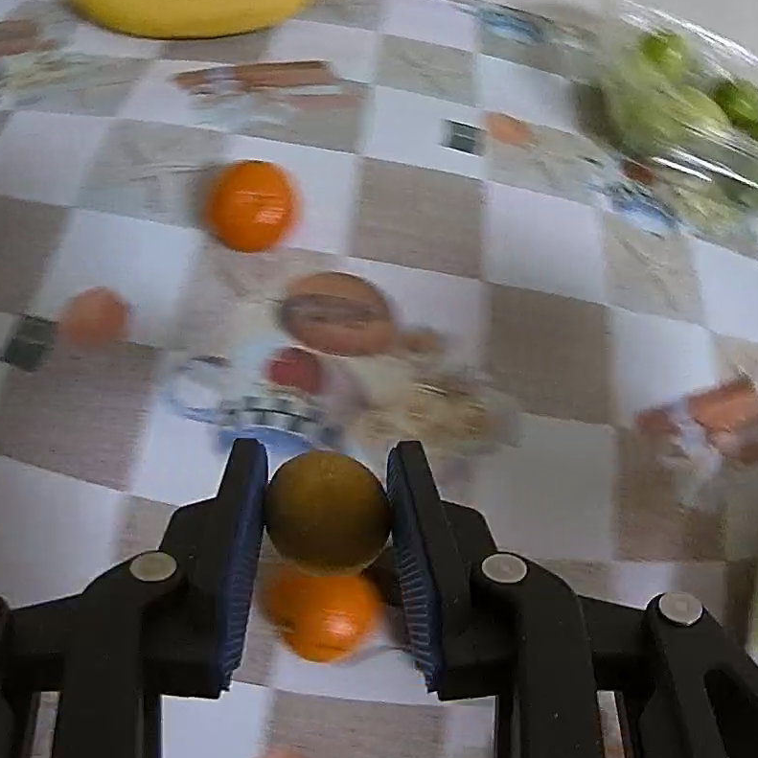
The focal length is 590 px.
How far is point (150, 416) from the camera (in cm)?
22.4
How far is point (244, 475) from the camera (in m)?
0.102
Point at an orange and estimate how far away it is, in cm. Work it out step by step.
Position in the image: (253, 208)
Endpoints: (251, 160), (251, 251)
Apparent span = 251 − 160 = 91 px
True span ≈ 3.9 cm
Distance from the camera = focal length × true span ÷ apparent span = 590 × 3.9 ÷ 91 = 25.3 cm
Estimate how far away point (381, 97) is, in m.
0.324
